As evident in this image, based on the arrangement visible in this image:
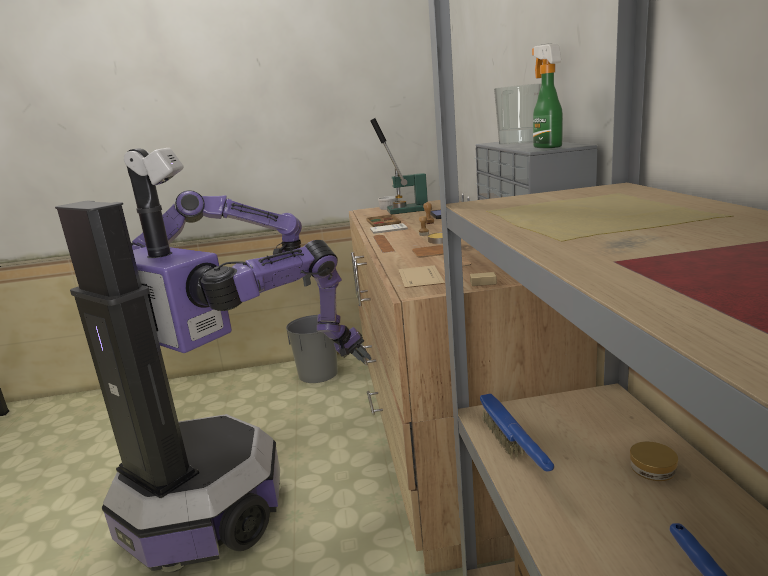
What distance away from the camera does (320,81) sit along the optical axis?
2.498 meters

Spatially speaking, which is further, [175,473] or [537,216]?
[175,473]

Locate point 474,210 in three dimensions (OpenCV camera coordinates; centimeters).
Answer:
(16.5, -14.1, 98.4)

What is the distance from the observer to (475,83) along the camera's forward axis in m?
2.038

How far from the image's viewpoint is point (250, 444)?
1724 millimetres

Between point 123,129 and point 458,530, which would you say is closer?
point 458,530

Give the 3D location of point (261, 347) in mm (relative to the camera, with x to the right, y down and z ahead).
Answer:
(-640, 311, 2828)

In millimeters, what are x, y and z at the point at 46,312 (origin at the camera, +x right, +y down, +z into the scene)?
(-1633, 119, 2619)

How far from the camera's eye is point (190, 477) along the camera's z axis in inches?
62.26

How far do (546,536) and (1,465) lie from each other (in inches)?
89.52

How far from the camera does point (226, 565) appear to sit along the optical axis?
1.584 metres

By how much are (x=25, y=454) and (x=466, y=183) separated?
2.174 m

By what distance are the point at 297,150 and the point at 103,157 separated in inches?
34.45

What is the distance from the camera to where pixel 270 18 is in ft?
7.849

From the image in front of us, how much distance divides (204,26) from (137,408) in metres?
1.731

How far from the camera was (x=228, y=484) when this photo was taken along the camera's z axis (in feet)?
5.170

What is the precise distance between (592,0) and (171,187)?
1.999 m

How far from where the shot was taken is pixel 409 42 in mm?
2503

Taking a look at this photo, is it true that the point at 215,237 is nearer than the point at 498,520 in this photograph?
No

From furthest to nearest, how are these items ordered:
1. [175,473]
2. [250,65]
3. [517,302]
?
[250,65] → [175,473] → [517,302]

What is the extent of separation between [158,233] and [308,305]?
4.351 ft

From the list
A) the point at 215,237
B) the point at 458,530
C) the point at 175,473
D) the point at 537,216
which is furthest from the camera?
the point at 215,237

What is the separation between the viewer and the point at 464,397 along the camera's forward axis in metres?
1.219
